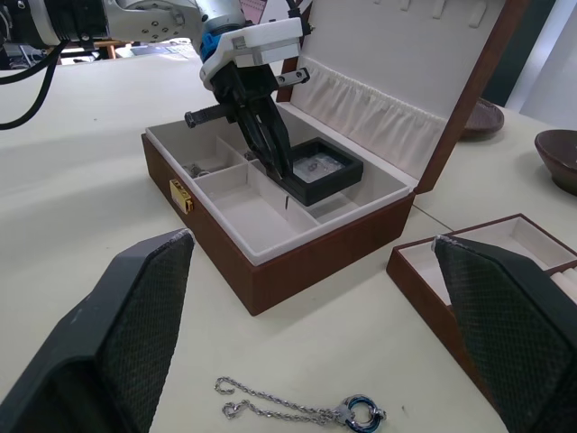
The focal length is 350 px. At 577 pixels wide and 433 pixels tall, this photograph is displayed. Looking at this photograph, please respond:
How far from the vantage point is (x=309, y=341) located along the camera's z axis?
25.2cm

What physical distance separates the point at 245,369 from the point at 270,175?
0.182m

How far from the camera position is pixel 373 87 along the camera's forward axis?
0.347 m

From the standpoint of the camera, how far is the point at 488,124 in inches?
20.91

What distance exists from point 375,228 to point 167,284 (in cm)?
24.3

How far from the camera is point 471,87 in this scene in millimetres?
264

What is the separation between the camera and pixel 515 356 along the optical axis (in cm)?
6.9

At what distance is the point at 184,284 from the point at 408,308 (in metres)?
0.230

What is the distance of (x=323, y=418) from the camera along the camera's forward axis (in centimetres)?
21.2

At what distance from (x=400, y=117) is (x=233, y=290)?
0.219 metres

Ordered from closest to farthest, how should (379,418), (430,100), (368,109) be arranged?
1. (379,418)
2. (430,100)
3. (368,109)

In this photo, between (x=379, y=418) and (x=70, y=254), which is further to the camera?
(x=70, y=254)

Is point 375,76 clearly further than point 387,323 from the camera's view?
Yes

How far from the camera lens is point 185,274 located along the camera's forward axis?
0.097m

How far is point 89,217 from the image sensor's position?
1.105 feet

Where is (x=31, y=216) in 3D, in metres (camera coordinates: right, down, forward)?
(-0.245, -0.002, 0.332)

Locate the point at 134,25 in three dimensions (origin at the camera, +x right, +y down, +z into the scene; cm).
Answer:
(-13.6, -17.0, 30.8)

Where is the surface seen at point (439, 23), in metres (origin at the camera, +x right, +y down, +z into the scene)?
(0.125, -0.160, 0.284)

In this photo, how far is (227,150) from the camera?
399 mm

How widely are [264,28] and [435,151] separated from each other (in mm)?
168

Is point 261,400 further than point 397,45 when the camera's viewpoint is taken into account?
No

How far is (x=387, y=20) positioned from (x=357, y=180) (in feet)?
0.495

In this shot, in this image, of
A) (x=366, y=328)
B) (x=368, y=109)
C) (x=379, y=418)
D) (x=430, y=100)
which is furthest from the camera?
(x=368, y=109)
